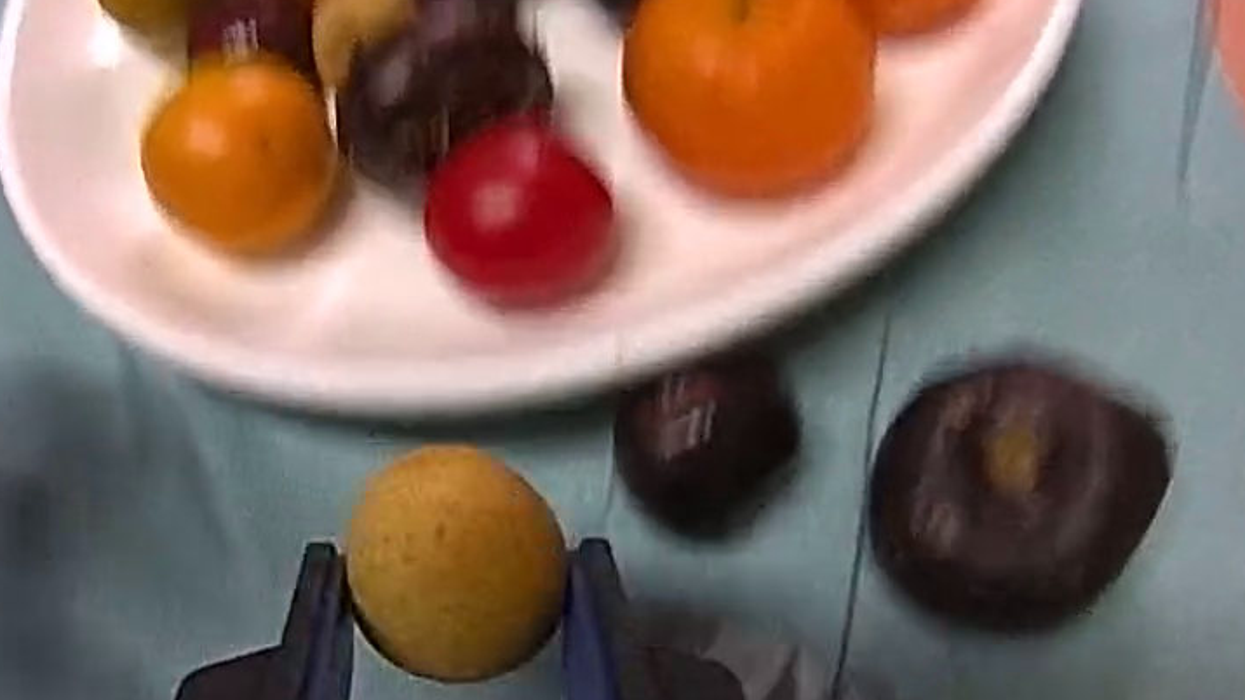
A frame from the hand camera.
For my depth test, please say which of the speckled yellow fruit at (453, 554) and the dark purple fruit at (1014, 491) is the farther object.
=> the dark purple fruit
Could you tell me whether the speckled yellow fruit at (453, 554) would fit into a gap 53 mm wide?
=> yep
For a two-finger grasp, how wide is the red tomato at (521, 216) in millimetres? Roughly is fine.
=> 32 mm
Camera-wise, the red tomato at (521, 216) or the plate, which is closer?
=> the red tomato
